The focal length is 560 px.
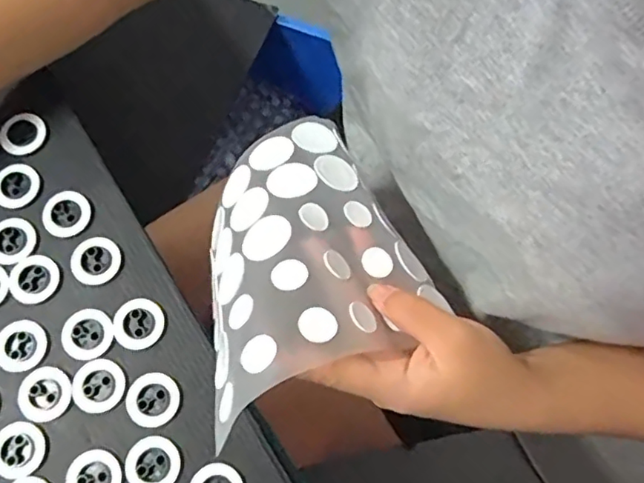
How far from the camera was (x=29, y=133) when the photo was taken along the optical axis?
0.355m

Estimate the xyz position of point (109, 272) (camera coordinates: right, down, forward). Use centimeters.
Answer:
(-12.5, 1.8, 32.8)

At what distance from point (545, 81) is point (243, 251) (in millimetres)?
170

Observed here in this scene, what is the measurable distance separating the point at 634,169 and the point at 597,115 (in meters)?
0.028

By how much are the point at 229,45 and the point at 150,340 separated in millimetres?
765

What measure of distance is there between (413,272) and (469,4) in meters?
0.147

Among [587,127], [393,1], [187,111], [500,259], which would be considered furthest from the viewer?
[187,111]

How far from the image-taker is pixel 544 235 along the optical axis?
10.95 inches

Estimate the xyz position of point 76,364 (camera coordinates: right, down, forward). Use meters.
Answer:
(-0.137, 0.069, 0.313)

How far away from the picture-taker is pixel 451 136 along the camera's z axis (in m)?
0.300

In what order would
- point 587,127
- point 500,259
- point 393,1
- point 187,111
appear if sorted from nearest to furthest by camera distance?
point 587,127
point 393,1
point 500,259
point 187,111

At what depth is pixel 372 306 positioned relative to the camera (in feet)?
0.963

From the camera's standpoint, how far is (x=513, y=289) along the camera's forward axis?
31.4cm

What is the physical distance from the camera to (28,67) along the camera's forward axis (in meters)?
0.343

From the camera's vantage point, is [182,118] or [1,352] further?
[182,118]

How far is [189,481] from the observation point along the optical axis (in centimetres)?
29.5

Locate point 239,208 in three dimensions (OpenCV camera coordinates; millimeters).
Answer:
(-49, -19, 329)

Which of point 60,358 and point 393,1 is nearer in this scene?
point 393,1

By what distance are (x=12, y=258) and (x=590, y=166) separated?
0.317 m

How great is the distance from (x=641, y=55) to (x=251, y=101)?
1.020m

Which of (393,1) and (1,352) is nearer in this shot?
(393,1)

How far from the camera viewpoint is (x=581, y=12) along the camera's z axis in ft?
0.783

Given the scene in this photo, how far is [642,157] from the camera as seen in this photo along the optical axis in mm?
241
